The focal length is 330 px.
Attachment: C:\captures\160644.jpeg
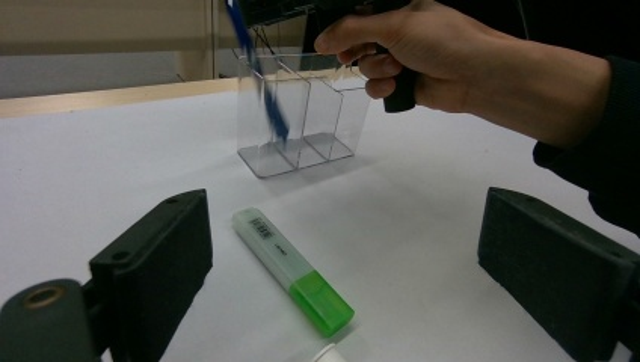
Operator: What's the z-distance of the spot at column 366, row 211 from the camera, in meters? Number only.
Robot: 0.312
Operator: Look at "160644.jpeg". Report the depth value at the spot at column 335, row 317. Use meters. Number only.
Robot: 0.203
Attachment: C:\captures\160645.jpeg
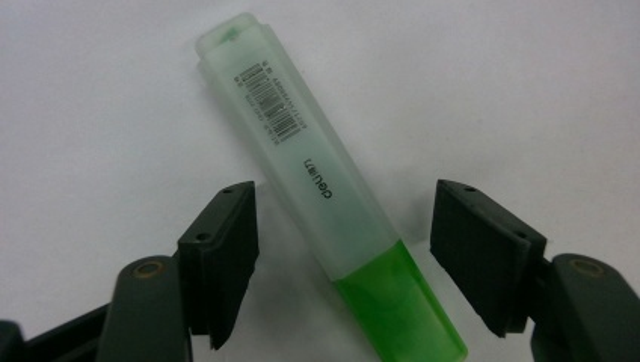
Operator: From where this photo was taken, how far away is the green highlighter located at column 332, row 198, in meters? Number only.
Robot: 0.095
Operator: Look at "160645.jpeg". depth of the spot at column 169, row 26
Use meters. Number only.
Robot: 0.109
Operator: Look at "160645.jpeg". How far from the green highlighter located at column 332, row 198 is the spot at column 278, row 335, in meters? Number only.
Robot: 0.051
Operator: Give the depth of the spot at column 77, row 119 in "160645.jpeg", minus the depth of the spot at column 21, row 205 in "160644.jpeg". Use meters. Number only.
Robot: -0.144
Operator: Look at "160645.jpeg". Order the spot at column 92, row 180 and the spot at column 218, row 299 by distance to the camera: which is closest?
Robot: spot at column 218, row 299
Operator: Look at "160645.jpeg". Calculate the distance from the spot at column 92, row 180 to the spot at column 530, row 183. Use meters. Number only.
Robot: 0.149
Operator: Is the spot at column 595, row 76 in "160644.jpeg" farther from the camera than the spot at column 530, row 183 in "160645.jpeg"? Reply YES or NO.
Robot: YES
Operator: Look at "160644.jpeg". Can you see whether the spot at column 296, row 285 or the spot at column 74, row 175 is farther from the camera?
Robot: spot at column 74, row 175
